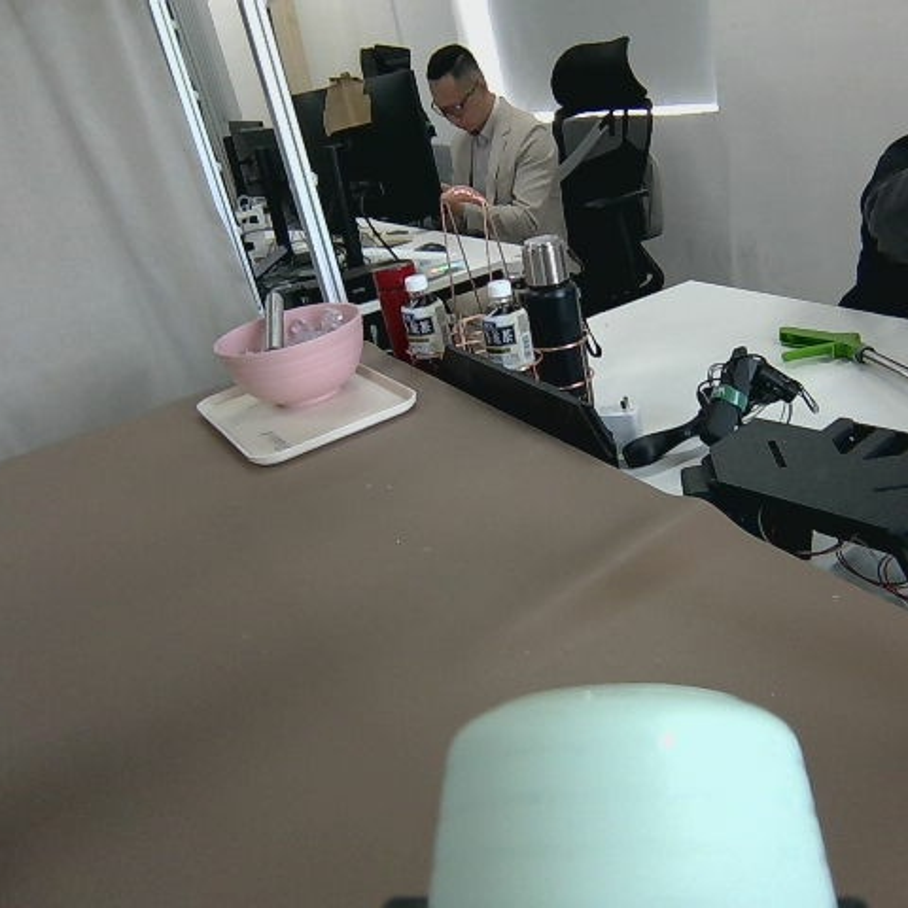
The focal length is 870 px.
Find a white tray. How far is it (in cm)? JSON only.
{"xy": [269, 434], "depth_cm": 108.9}
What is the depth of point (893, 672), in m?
0.536
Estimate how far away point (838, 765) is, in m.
0.482
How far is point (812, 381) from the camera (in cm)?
117.7
